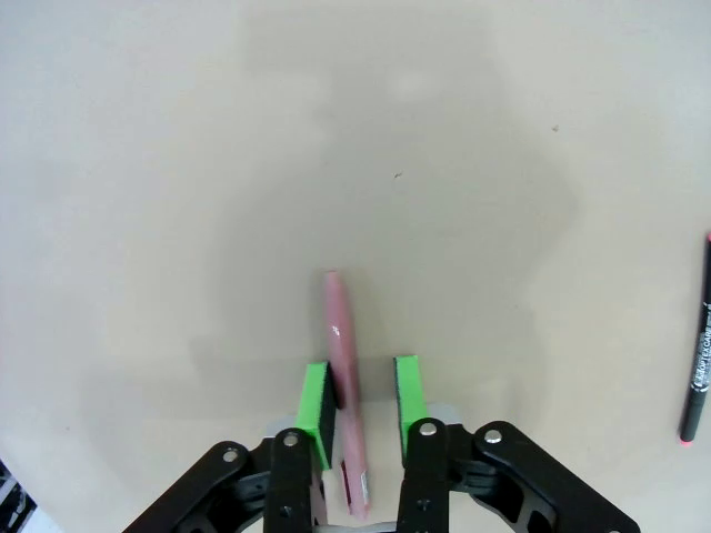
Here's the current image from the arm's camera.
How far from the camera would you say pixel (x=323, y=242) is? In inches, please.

Its depth is about 5.4 inches.

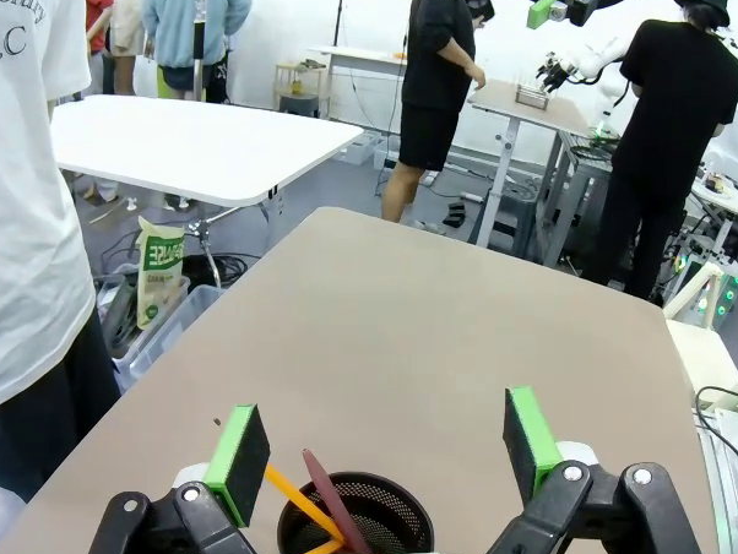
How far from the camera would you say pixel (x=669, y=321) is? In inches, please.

Its depth is about 38.8 inches.

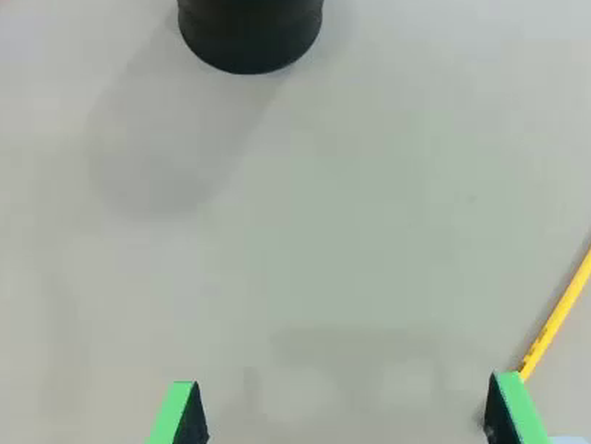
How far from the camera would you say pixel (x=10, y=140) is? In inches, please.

Its depth is about 10.4 inches.

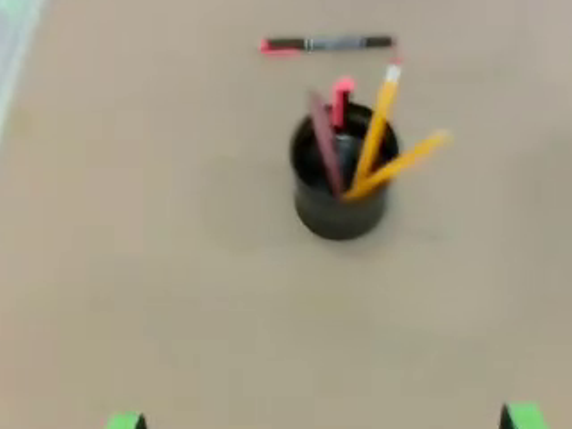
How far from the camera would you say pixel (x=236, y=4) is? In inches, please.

Its depth is about 25.6 inches.

